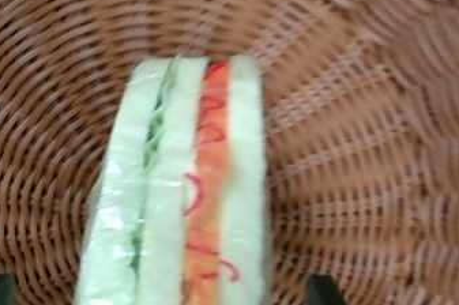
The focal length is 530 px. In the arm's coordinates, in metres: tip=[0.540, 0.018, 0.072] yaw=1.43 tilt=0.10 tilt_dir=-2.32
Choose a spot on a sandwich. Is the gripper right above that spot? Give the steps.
Sandwich: pixel (175, 260)
Spot straight below the gripper: (164, 286)
Gap right in the picture ≈ 0.005 m
Gap up in the picture ≈ 0.016 m
Picture right, in the arm's axes = (cos(yaw), sin(yaw)) = (cos(1.43), sin(1.43)) = (0.140, 0.990)
Picture up, in the arm's axes = (-sin(yaw), cos(yaw)) = (-0.990, 0.140)
Move = gap right × picture right + gap up × picture up = 0.005 × (0.140, 0.990) + 0.016 × (-0.990, 0.140) = (-0.015, 0.007) m
Goal = tip + move = (0.540, 0.018) + (-0.015, 0.007) = (0.525, 0.025) m
Length of the move = √((-0.015)² + 0.007²) = 0.017 m
Lined up (within 0.02 m)? 0.017 < 0.02, so yes
